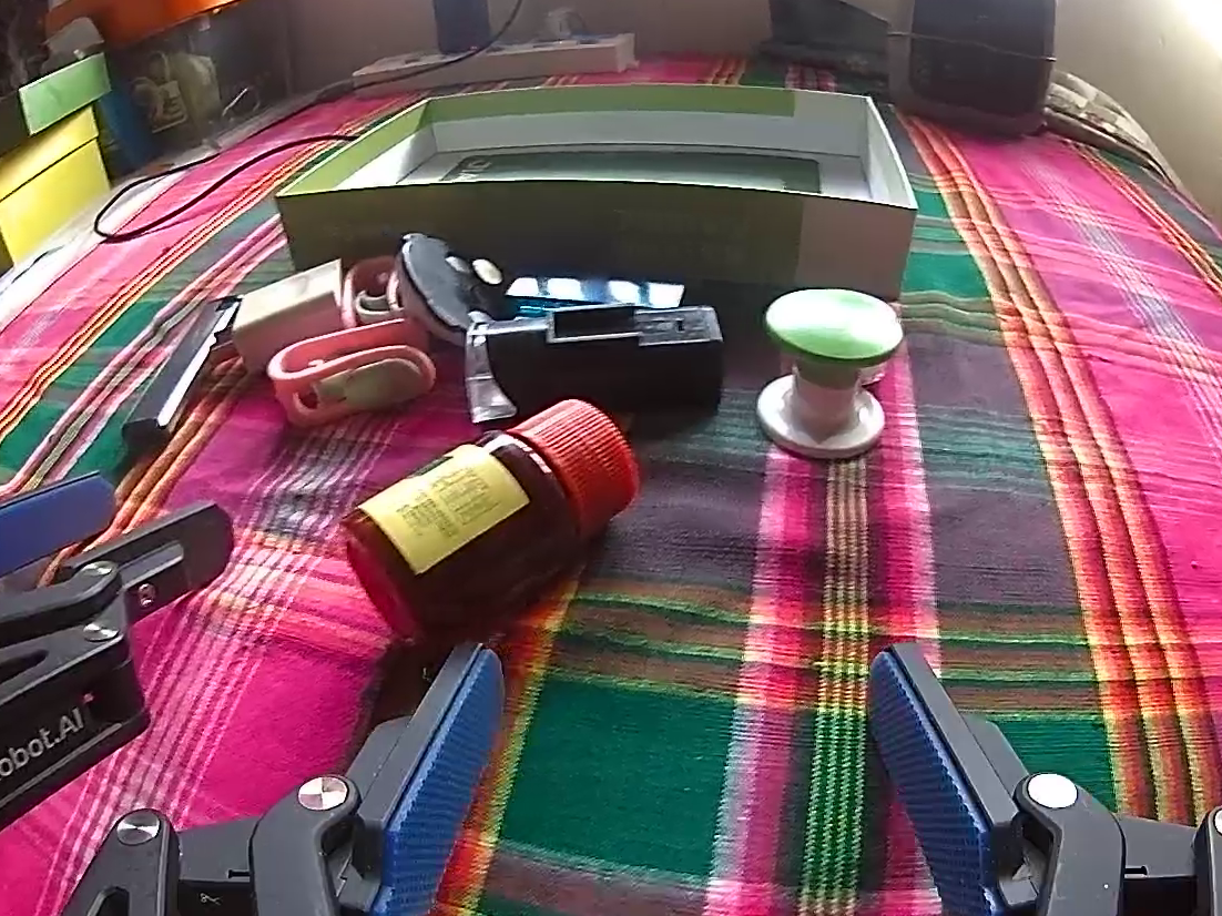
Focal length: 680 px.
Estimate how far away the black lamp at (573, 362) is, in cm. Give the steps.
True span ≈ 6.7 cm
Opposite edges: (464, 361), (723, 364)
Span in the image = √((723 − 464)² + (364 − 361)²) = 259 px
Distance from the camera = focal length × true span / span in the image = 680 × 6.7 / 259 = 17.6 cm
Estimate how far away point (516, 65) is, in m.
0.496
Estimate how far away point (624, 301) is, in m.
0.196
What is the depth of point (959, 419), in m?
0.181
